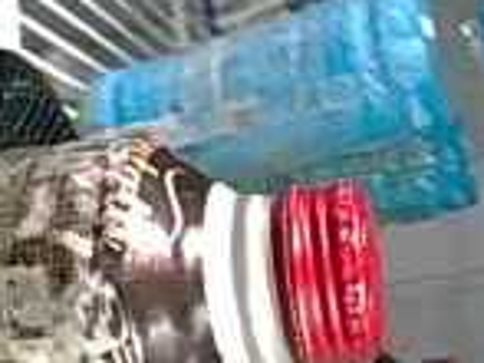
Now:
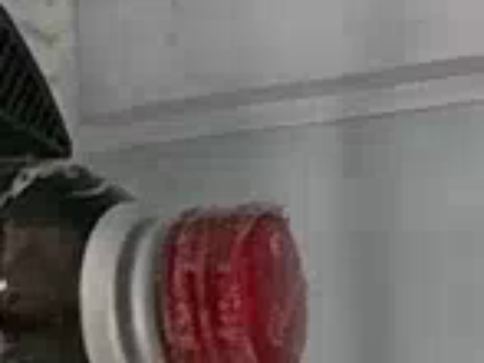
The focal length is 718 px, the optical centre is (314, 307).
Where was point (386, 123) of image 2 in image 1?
[467, 293]
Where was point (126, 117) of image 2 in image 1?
hidden
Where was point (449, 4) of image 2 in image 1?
out of view
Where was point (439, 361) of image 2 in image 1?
out of view
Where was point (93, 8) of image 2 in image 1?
hidden
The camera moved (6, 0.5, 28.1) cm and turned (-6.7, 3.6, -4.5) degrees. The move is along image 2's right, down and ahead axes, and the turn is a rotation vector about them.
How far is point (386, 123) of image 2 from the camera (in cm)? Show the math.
Match in image 1: (467, 293)
Lens distortion: small
Without the rotation = (467, 293) rotated by (6.7, -3.6, 4.5) degrees = (425, 219)
Shift in y = 219 - 123 = 96 px
Pixels from centre = 219 - 307 = -88 px
Depth = (focal length · move down - pixels from centre · move ahead) / shift = (718 · 0.5 - (-88) · 28.1) / 96 = (359 - (-2472.8)) / 96 = 2831.8 / 96 = 29.5 cm
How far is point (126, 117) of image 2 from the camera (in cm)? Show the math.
Match in image 1: hidden, so can't triangulate
Depth ≈ 31.1 cm
